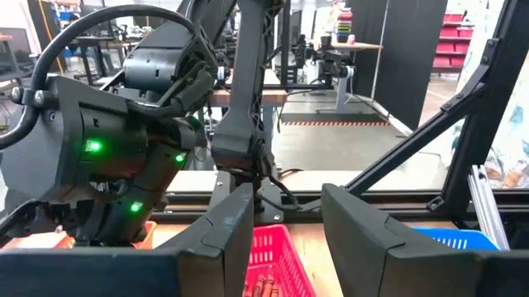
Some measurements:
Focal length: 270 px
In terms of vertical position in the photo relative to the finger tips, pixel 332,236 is further down.
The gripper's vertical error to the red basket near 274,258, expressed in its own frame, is 8.4 inches down.
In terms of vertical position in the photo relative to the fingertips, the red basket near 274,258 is further down.
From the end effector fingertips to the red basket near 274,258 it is 11.6 inches.
